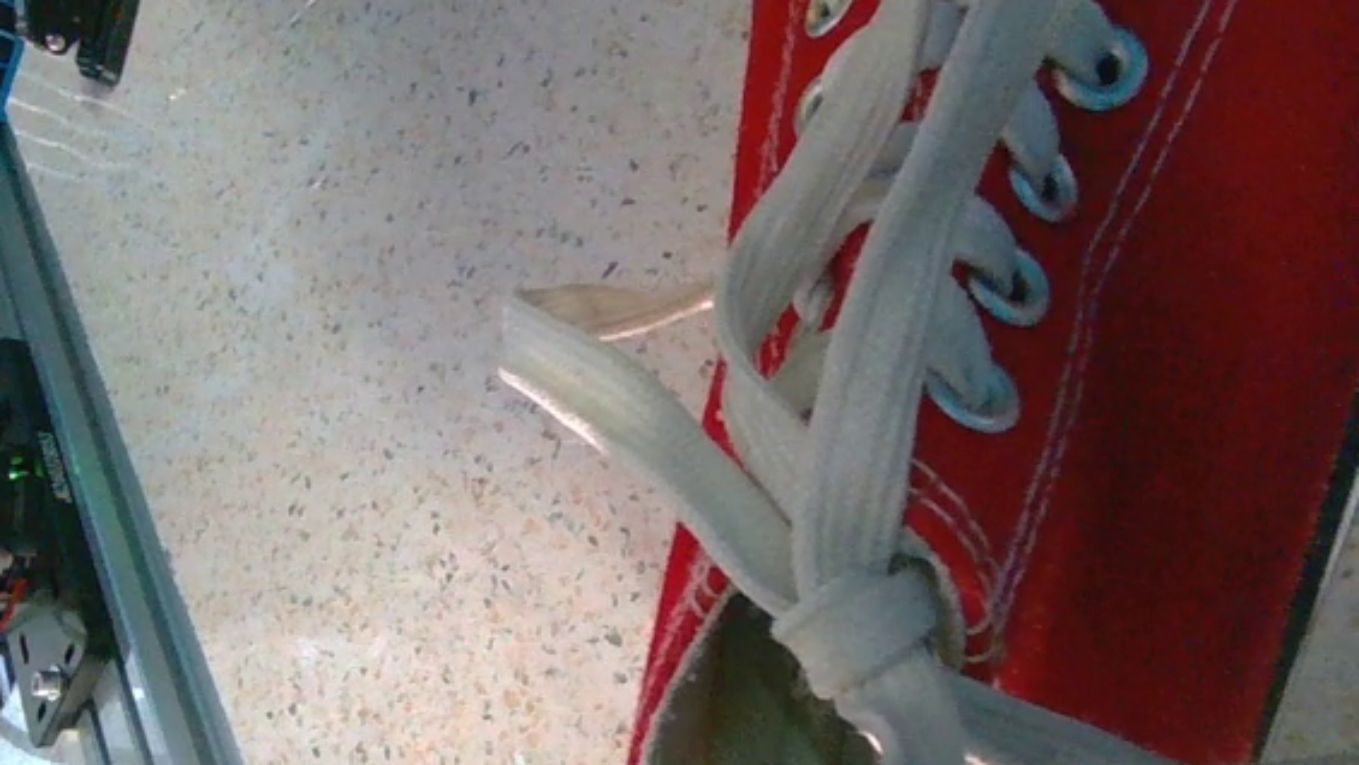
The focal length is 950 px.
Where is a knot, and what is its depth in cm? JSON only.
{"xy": [859, 624], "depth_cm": 7.9}
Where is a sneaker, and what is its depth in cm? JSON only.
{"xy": [1013, 475], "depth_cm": 10.6}
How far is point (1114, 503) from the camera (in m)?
0.12
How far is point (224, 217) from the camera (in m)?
0.32
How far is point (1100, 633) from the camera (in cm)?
11.5
